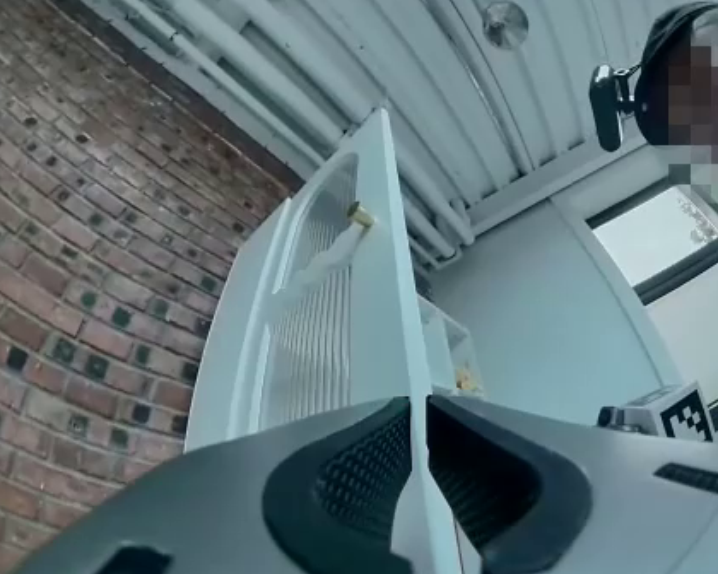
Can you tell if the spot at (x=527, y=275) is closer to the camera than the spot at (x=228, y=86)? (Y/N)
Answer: N
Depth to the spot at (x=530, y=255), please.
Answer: Approx. 1.36 meters
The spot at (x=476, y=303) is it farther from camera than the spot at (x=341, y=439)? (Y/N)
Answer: Y
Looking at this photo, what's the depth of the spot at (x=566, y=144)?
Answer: Approx. 1.25 meters
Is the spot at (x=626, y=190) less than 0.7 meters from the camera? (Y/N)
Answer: N
